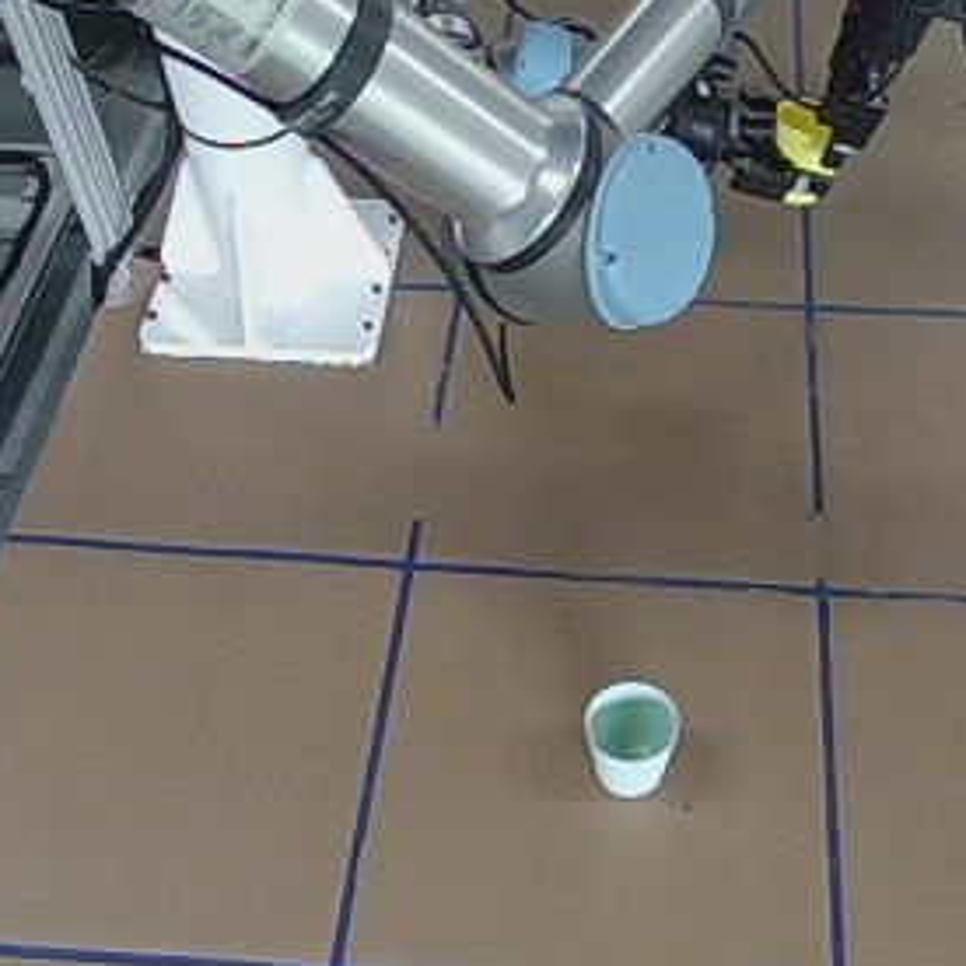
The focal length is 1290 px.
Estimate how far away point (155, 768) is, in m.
1.126
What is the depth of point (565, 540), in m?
1.271
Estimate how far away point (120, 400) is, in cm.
137.4
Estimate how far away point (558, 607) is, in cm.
122.4
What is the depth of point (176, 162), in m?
1.357
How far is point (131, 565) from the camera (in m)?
1.257
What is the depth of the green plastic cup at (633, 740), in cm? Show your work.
Opposite edges: (633, 680), (633, 799)
Actual size: about 10.2 cm
Size in the image = 799 - 680 = 119 px
Distance from the camera = focal length * actual size / size in the image = 1290 * 10.2 / 119 = 110.6 cm
